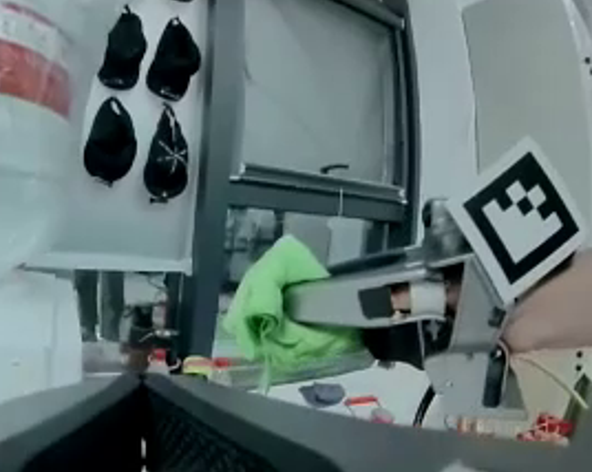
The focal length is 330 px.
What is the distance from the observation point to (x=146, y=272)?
3.160 ft

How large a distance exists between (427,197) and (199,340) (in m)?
1.07

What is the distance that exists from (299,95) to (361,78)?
363 mm

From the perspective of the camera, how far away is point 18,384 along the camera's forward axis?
0.20 meters

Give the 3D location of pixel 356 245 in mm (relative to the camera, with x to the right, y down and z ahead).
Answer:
(258, 42, 1527)

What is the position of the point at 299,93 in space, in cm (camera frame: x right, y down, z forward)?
(3.5, -48.9, 115.7)

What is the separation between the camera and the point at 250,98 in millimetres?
1030

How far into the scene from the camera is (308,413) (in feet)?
0.30

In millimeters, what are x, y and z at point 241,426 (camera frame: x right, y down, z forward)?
(-10, 47, 78)

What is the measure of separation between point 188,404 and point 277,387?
1189 mm

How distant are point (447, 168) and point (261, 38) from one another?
871 mm

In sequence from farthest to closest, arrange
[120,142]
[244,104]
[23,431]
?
[244,104], [120,142], [23,431]

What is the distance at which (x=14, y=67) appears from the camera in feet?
0.67

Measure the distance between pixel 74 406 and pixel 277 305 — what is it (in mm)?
172

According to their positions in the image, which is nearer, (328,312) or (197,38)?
(328,312)

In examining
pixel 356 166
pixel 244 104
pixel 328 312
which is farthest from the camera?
pixel 356 166

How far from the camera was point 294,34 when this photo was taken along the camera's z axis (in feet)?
3.73

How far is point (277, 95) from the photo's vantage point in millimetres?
1095

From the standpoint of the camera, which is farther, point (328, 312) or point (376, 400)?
point (376, 400)

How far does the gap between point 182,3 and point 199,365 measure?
1120mm

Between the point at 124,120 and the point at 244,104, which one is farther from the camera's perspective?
the point at 244,104

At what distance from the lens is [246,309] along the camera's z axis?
0.792 ft

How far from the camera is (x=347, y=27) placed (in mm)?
1312
